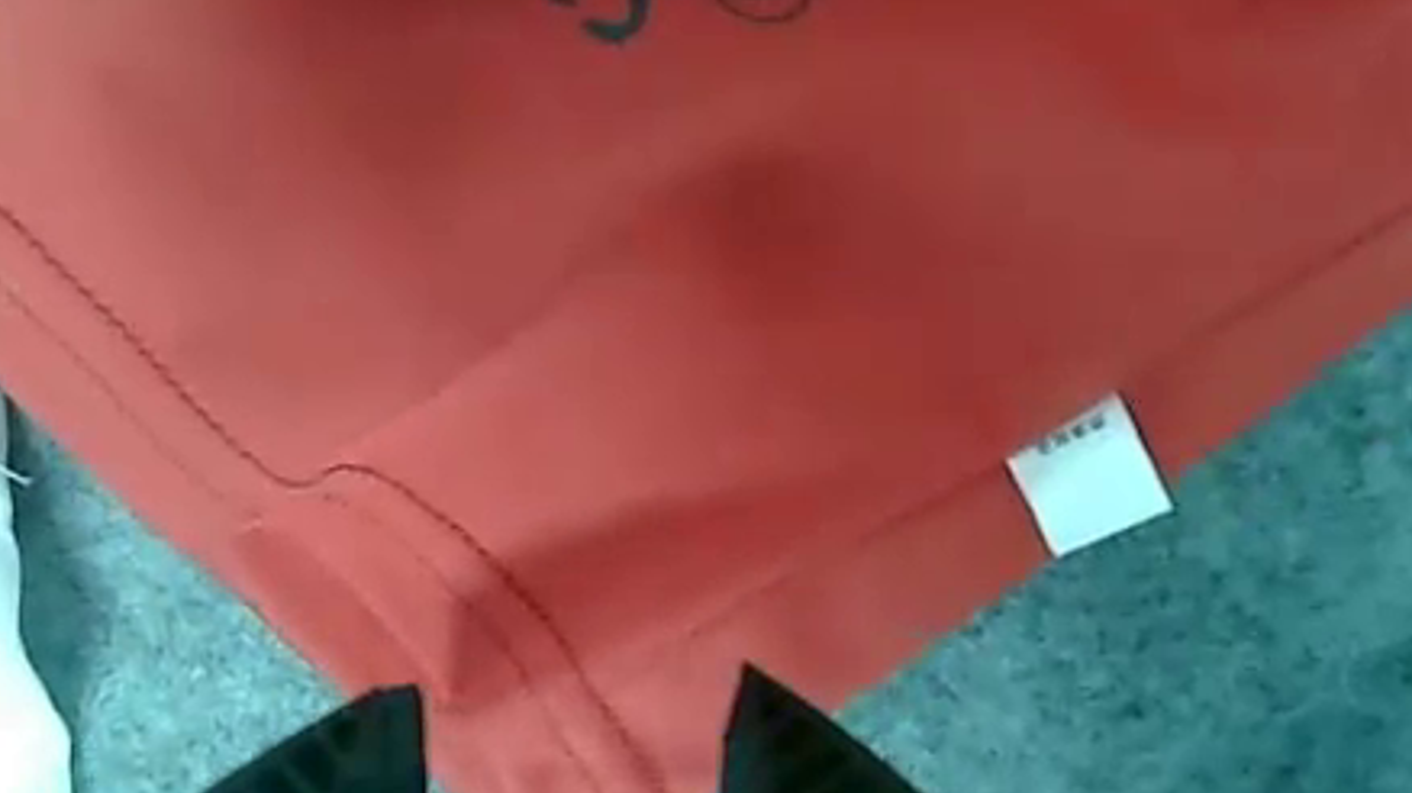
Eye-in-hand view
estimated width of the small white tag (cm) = 1.6
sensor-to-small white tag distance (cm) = 18.7
